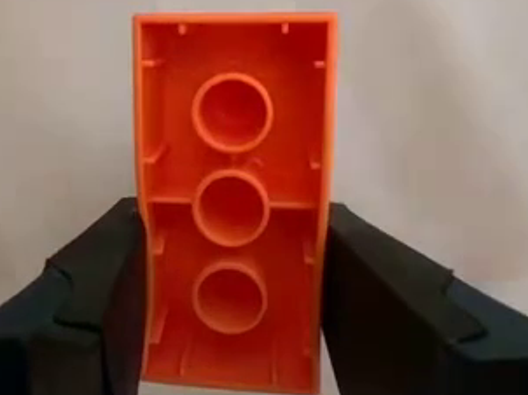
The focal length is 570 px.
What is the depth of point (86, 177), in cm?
20.0
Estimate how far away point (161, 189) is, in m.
0.10
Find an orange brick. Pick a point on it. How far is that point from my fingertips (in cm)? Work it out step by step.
Where the fingertips would meet: at (239, 217), depth ≈ 10.9 cm
Orange brick: at (235, 221), depth ≈ 9.4 cm
Ahead = object depth - fingertip depth = 9.4 - 10.9 = -1.5 cm
Right of the fingertips ≈ -0.2 cm
Down from the fingertips ≈ -0.2 cm
Straight-line distance = sqrt(ahead^2 + right^2 + down^2) = sqrt((-1.5)^2 + (-0.2)^2 + (-0.2)^2) = 1.5 cm
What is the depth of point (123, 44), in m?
0.20
